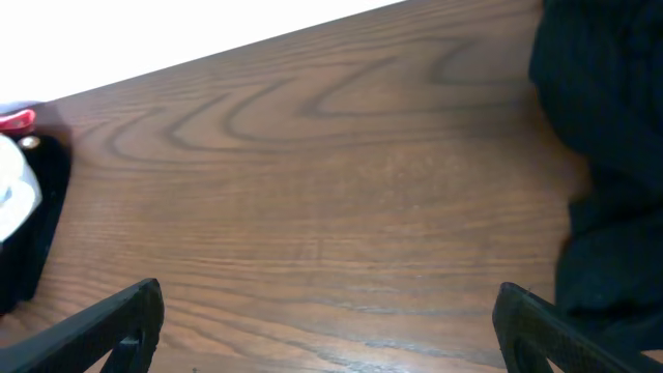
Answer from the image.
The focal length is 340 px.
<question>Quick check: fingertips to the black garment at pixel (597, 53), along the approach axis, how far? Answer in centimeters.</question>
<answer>17.7</answer>
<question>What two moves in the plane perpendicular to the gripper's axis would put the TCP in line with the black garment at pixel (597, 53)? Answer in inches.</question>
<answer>right: 7.3 and up: 2.3</answer>
